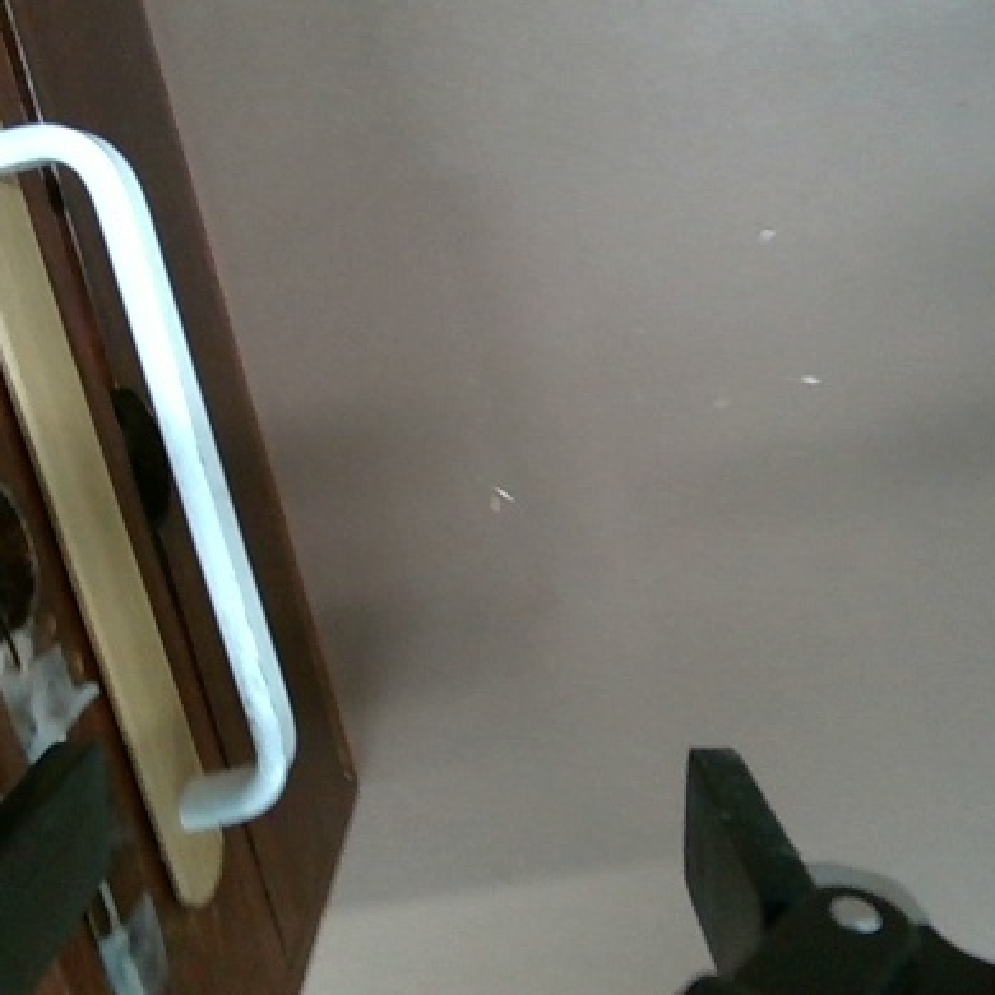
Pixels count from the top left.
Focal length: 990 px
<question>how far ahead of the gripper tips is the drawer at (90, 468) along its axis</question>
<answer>2.9in.</answer>
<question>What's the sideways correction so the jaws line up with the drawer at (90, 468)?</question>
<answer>Left: 3.0in.</answer>
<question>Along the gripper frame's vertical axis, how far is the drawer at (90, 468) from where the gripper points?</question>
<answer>Up: 1.8in.</answer>
